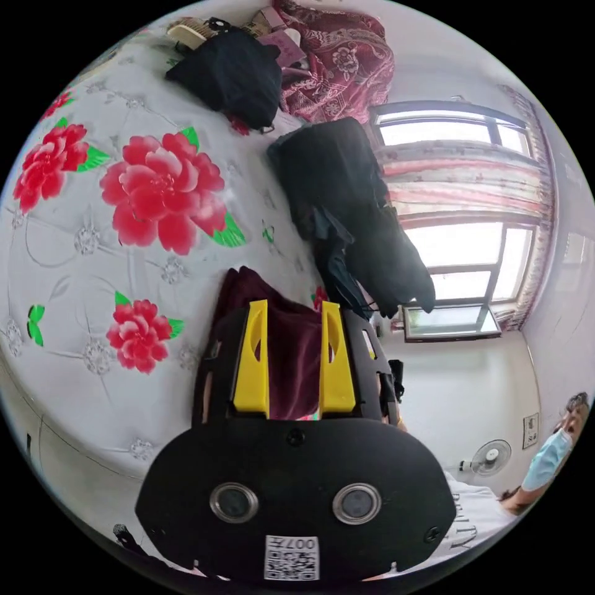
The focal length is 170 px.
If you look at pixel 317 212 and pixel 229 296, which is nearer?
pixel 229 296

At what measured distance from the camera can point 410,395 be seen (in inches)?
70.45

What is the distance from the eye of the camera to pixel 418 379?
1.855 m

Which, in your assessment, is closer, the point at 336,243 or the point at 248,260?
the point at 248,260

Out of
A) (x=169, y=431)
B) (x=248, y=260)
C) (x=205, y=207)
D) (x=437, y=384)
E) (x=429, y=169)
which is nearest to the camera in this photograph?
(x=169, y=431)

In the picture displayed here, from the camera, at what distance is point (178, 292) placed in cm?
18.6

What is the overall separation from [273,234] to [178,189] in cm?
22.1

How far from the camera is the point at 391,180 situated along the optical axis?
3.798 feet

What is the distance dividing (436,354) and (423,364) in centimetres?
23.8

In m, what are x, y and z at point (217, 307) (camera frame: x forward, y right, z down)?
(0.238, -0.120, 0.007)

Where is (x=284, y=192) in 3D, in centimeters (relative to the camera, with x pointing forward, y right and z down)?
(41.8, -3.9, -29.9)

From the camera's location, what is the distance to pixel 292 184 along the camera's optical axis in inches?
15.16

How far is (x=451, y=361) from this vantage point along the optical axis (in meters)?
1.720

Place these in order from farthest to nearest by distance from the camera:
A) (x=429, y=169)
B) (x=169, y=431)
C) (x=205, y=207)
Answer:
(x=429, y=169) → (x=205, y=207) → (x=169, y=431)

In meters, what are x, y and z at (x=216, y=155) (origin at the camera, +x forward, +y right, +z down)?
(0.220, -0.145, -0.259)

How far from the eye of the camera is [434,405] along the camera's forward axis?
5.050 ft

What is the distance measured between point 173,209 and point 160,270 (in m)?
0.083

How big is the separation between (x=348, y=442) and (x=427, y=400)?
100.01 inches

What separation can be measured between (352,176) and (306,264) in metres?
0.273

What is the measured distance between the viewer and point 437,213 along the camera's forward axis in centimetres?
118.6

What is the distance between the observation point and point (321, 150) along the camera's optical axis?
1.020 feet

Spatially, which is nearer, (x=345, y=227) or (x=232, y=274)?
(x=232, y=274)

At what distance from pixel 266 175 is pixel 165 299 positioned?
35.7 centimetres
